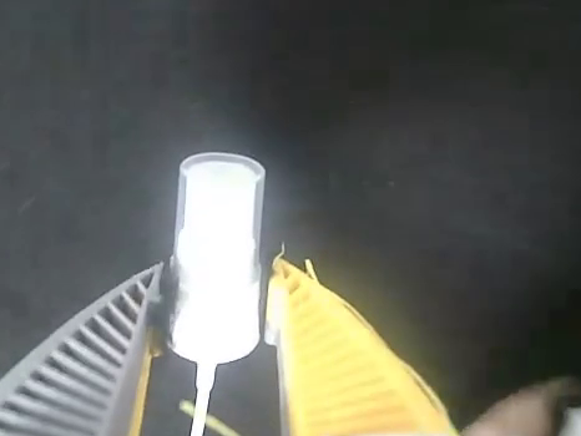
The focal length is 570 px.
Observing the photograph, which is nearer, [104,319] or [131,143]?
[104,319]

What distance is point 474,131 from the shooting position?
0.547 ft

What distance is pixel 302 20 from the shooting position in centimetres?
15.5

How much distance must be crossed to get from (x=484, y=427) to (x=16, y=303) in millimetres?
162

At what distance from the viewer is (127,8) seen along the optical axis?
0.498ft

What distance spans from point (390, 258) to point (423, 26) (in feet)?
0.22

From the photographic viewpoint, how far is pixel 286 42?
0.16m

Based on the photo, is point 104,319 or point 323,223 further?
point 323,223

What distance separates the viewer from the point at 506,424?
0.657ft

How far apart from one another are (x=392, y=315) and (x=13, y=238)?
0.12m

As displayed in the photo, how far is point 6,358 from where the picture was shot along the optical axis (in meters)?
0.19

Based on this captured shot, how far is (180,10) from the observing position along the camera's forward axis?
0.15 metres

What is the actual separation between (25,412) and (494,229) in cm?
14.0

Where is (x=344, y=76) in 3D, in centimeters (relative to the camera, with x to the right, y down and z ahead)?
(1.5, -4.0, 16.0)

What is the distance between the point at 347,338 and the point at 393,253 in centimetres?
7.5

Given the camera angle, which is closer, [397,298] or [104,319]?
[104,319]

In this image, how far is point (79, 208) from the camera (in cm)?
17.2

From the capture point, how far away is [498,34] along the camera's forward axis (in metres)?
0.16

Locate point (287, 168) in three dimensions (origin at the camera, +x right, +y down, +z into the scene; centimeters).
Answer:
(-0.1, -1.5, 16.9)

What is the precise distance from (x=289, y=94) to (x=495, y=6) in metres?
0.06

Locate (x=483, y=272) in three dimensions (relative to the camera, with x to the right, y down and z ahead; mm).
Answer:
(59, 17, 182)
